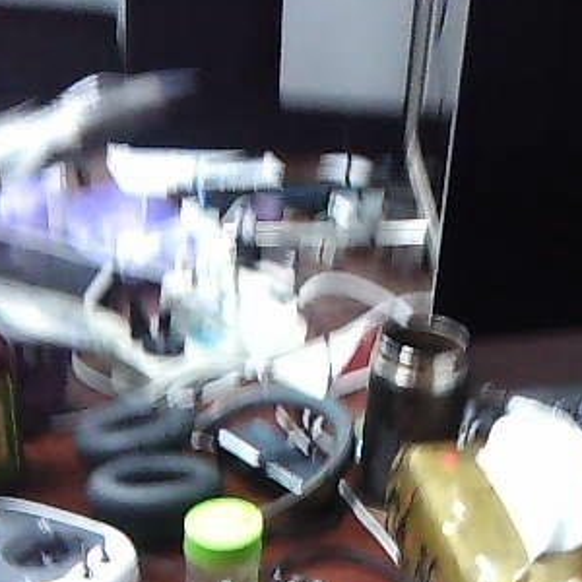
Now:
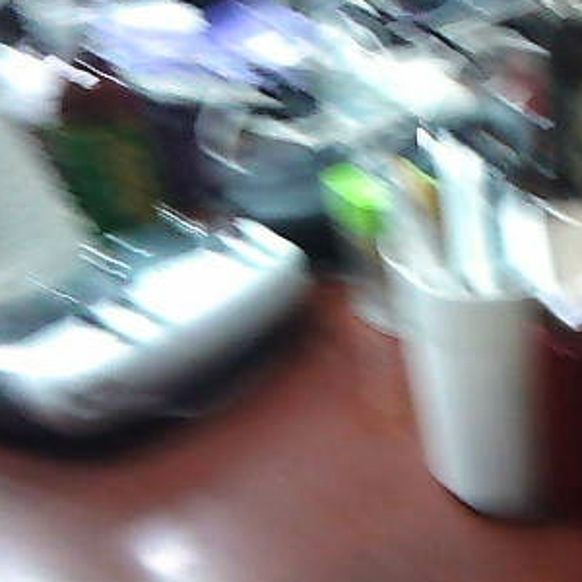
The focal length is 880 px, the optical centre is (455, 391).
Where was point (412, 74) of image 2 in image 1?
[260, 313]
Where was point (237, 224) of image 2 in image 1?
[89, 528]
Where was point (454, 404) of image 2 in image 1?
out of view
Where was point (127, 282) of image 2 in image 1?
out of view
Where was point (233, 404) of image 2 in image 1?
out of view
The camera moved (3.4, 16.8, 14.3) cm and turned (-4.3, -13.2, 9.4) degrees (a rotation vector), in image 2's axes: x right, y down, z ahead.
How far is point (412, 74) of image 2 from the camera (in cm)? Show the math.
Same point in image 1: (260, 313)
Lens distortion: small
Without the rotation = (260, 313) rotated by (4.3, 13.2, -9.4) degrees = (449, 265)
Disparity in y = 265 - 74 = 191 px
Pixels from centre = 265 - 391 = -126 px
Depth = (focal length * move down - pixels from centre * move ahead) / disparity = (880 * 16.8 - (-126) * 14.3) / 191 = (14784 - (-1801.8)) / 191 = 16585.8 / 191 = 86.8 cm
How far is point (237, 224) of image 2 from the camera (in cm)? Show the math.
Same point in image 1: (89, 528)
Lens distortion: small
Without the rotation = (89, 528) rotated by (4.3, 13.2, -9.4) degrees = (331, 492)
Disparity in y = 492 - 224 = 268 px
Pixels from centre = 492 - 391 = 101 px
Depth = (focal length * move down - pixels from centre * move ahead) / disparity = (880 * 16.8 - 101 * 14.3) / 268 = (14784 - 1444.3) / 268 = 13339.7 / 268 = 49.8 cm
